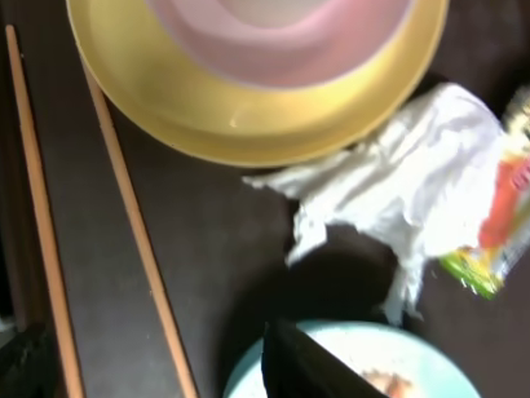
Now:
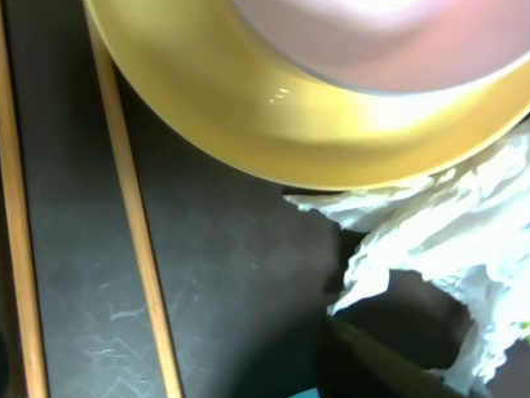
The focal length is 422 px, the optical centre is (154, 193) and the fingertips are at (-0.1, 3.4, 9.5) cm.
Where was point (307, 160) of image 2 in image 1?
[254, 146]
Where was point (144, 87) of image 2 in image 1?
[128, 107]
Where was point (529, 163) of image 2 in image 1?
[411, 130]
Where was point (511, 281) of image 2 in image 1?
[422, 223]
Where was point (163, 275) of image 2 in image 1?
[157, 253]
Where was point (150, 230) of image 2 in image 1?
[144, 219]
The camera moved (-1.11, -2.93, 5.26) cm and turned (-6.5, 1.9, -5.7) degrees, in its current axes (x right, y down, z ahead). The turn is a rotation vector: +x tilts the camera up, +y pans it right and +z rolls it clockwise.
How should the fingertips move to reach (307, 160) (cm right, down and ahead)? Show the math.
Same point in image 1: (254, 146)
Lens distortion: small
With the camera's turn undone = (254, 146) rotated by (6.5, -1.9, 5.7) degrees = (248, 107)
Parallax in x = 248 - 307 = -59 px
Pixels from centre = 248 - 154 = 94 px
Depth = (focal length × move right - pixels from centre × move ahead) / parallax = (422 × (-1.11) - 94 × 5.26) / (-59) = (-468.42 - 494.44) / (-59) = -962.86 / (-59) = 16.3 cm
Right of the camera = (x - centre x) × depth / focal length = (307 - 154) × 16.3 / 422 = 5.9 cm
Down from the camera = (y - centre y) × depth / focal length = (160 - 193) × 16.3 / 422 = -1.3 cm
From the fingertips = (right, down, depth) - fingertips = (5.9, -1.3, 16.3) - (-0.1, 3.4, 9.5) = (6.0, -4.7, 6.8) cm
If I closed now, would that point be between the fingertips? no
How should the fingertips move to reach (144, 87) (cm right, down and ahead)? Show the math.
Same point in image 1: (128, 107)
Lens distortion: small
With the camera's turn undone = (128, 107) rotated by (6.5, -1.9, 5.7) degrees = (124, 53)
Parallax in y = 53 - 87 = -34 px
Pixels from centre = 53 - 193 = -140 px
Depth = (focal length × move down - pixels from centre × move ahead) / parallax = (422 × (-2.93) - (-140) × 5.26) / (-34) = (-1236.46 - (-736.4)) / (-34) = -500.06 / (-34) = 14.7 cm
Right of the camera = (x - centre x) × depth / focal length = (144 - 154) × 14.7 / 422 = -0.3 cm
Down from the camera = (y - centre y) × depth / focal length = (87 - 193) × 14.7 / 422 = -3.7 cm
From the fingertips = (right, down, depth) - fingertips = (-0.3, -3.7, 14.7) - (-0.1, 3.4, 9.5) = (-0.2, -7.1, 5.2) cm
If I closed now, would that point be between the fingertips? no
